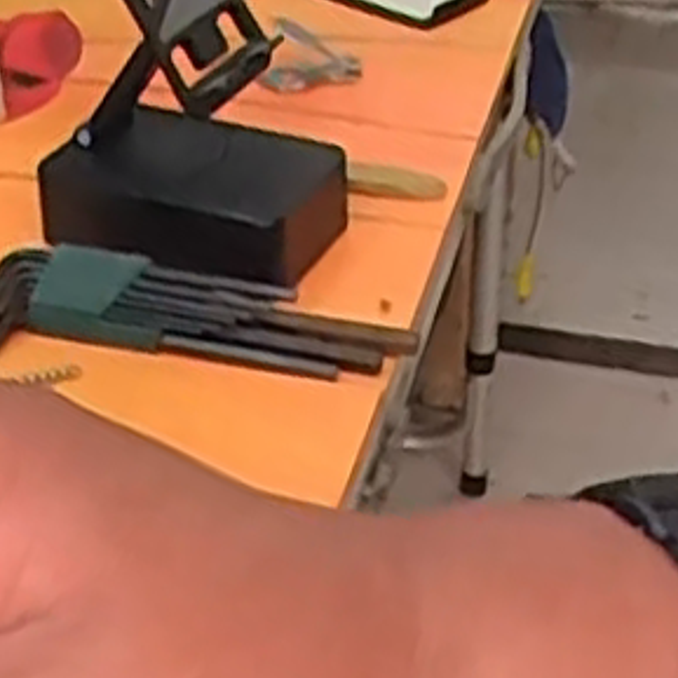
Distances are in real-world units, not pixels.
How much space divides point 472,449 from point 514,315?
217 mm

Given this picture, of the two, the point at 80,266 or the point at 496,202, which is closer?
the point at 80,266

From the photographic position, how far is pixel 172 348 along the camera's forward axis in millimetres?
552

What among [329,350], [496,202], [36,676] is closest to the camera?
[36,676]

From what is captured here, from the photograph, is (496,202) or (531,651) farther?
(496,202)

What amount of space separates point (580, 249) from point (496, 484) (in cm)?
35.5

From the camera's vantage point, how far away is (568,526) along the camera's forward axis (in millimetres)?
266

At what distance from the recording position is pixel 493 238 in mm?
1393

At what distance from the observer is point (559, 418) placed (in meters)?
1.332

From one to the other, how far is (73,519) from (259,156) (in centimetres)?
42.0

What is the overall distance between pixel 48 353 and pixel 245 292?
0.080 meters

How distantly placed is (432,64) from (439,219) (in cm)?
17.1

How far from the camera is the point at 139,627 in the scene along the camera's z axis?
0.206 m

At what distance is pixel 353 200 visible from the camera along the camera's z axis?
2.129 feet

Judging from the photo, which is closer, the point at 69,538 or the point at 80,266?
the point at 69,538

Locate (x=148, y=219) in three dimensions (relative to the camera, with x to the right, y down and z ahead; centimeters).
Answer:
(-7.8, -4.9, 58.1)

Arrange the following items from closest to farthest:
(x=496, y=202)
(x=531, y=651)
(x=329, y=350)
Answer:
(x=531, y=651) < (x=329, y=350) < (x=496, y=202)

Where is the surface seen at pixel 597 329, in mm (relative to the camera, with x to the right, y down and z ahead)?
(260, -10, 1437)

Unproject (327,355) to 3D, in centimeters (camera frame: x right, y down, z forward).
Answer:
(-0.4, 0.6, 54.5)

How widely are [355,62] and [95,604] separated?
0.584 m

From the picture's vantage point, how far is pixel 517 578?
9.66 inches

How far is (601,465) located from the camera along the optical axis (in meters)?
1.282

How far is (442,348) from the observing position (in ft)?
4.328
